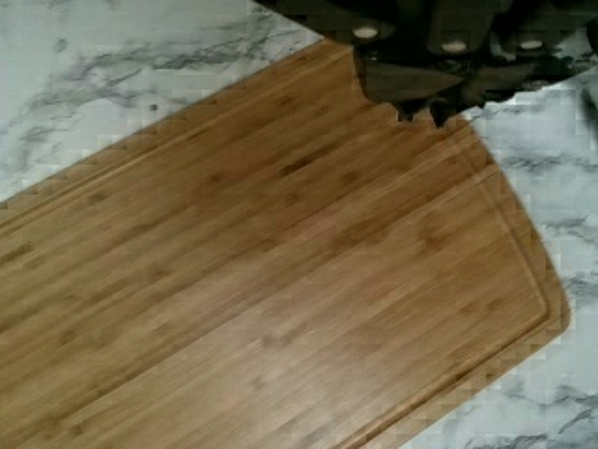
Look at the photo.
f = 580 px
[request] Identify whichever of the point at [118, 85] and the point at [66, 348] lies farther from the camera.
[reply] the point at [118, 85]
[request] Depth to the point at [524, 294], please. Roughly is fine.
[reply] about 43 cm
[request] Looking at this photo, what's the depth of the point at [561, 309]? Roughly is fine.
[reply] about 43 cm
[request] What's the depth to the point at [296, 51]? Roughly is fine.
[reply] about 49 cm
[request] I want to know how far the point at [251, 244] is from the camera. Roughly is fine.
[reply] about 43 cm
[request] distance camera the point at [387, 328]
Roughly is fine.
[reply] about 42 cm
